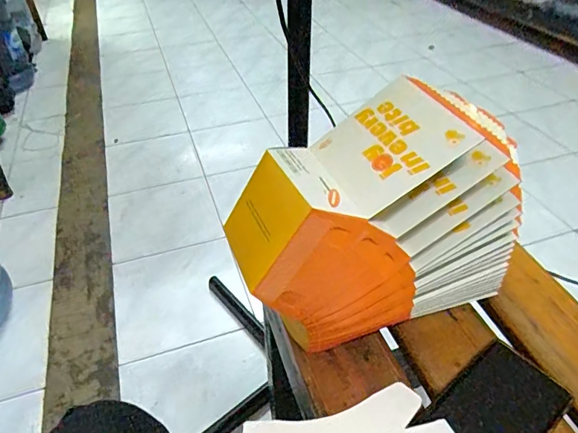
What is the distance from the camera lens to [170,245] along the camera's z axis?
3.873 ft

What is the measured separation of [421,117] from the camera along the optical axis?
1.179 feet

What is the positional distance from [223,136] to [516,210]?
1.370 metres

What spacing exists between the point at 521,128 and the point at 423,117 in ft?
4.941

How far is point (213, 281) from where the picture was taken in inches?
41.73

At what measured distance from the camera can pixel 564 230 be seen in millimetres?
1218

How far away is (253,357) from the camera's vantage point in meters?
0.902

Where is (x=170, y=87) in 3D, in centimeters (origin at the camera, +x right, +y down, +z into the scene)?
(-50.3, -55.1, 186.2)

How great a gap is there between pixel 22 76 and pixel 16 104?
15.7cm

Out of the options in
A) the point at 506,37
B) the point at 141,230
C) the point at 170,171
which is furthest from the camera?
the point at 506,37

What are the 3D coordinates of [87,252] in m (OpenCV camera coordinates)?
(-0.522, 0.094, 1.132)

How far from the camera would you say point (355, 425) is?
34.1cm

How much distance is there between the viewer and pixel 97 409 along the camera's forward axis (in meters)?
0.341

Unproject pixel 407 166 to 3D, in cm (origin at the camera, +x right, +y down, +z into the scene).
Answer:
(9.4, -4.0, 34.5)

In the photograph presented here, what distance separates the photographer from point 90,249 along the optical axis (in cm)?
113.1

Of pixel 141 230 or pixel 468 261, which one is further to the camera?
pixel 141 230

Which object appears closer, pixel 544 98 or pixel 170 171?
pixel 170 171

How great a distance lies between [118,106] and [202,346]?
108.6cm

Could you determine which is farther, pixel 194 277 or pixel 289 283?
pixel 194 277

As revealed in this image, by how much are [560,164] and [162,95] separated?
152.3 centimetres

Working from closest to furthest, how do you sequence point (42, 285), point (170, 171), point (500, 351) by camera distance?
point (500, 351) → point (42, 285) → point (170, 171)

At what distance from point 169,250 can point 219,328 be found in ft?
0.990

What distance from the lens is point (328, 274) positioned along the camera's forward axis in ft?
1.142
